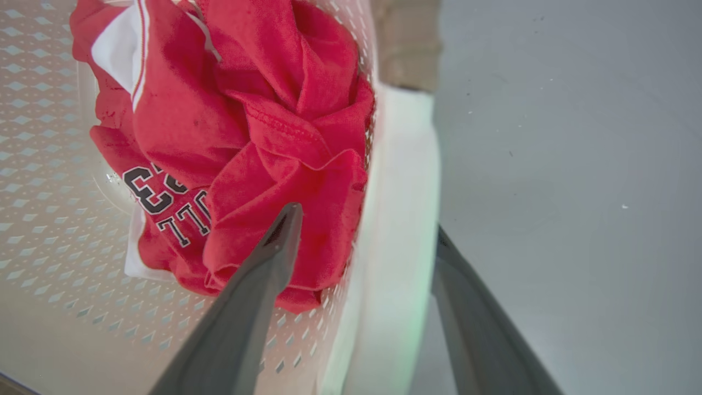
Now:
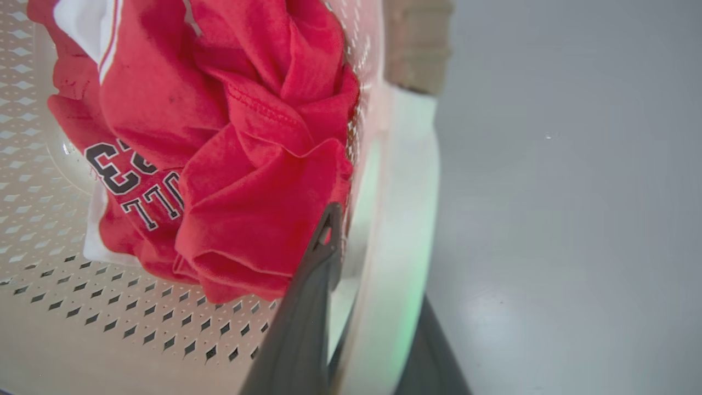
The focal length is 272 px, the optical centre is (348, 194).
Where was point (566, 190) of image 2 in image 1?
[647, 272]
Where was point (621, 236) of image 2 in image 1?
out of view
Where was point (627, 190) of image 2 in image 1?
out of view
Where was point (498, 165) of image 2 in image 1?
[554, 243]
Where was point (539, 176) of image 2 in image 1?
[611, 256]
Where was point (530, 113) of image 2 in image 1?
[592, 178]
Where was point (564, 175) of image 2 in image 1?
[643, 254]
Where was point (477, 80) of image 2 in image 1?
[519, 140]
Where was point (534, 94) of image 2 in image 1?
[596, 154]
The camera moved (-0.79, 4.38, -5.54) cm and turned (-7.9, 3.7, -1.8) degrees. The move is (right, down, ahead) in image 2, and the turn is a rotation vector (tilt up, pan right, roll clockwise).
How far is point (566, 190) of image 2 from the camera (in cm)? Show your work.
In image 1: (647, 272)
Lens distortion: too large to triangulate
Depth: about 28.0 cm
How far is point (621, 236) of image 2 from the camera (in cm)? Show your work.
In image 1: out of view, so can't triangulate
Depth: about 28.6 cm
